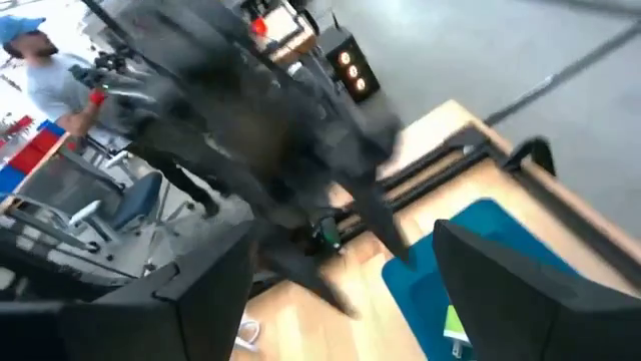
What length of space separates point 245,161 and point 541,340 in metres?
0.18

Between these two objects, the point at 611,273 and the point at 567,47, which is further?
the point at 567,47

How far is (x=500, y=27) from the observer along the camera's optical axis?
2167 mm

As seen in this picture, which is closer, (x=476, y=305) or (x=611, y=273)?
(x=476, y=305)

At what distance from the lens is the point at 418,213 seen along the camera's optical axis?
573 mm

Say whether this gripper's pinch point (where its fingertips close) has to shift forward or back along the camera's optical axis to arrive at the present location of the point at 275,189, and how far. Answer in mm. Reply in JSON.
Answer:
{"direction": "forward", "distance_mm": 98}

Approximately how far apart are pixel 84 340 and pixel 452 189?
0.58 m

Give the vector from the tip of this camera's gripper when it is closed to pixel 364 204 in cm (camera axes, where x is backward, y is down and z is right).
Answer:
(-13.0, 0.0, 2.2)

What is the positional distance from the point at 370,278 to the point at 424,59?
89.87 inches

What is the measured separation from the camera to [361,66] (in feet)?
7.94

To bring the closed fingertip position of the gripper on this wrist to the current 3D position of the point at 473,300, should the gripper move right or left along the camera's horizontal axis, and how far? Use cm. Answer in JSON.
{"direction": "right", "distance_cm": 2.9}

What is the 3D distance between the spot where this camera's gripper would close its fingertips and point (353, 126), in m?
0.14

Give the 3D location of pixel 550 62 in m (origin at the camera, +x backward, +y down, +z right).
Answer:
(-1.735, -0.620, 1.245)

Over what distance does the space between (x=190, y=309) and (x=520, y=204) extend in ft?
1.72

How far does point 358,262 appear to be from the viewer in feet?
1.92

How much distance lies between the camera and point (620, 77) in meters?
1.46

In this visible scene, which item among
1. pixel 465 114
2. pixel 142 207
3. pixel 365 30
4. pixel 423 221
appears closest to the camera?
pixel 423 221

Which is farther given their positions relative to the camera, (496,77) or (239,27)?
(496,77)

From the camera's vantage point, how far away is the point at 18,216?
10.731ft

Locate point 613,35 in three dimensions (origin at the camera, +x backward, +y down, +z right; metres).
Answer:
(-1.617, -0.711, 1.471)

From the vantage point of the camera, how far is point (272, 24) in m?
2.14

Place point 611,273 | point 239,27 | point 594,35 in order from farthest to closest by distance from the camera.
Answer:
point 594,35, point 611,273, point 239,27

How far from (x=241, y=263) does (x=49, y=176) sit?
3019mm

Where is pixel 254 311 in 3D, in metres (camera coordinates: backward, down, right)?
(-0.651, 0.267, -0.129)

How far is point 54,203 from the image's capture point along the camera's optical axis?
237.8 cm

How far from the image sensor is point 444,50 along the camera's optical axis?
237.2 cm

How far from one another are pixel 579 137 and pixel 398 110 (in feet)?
3.50
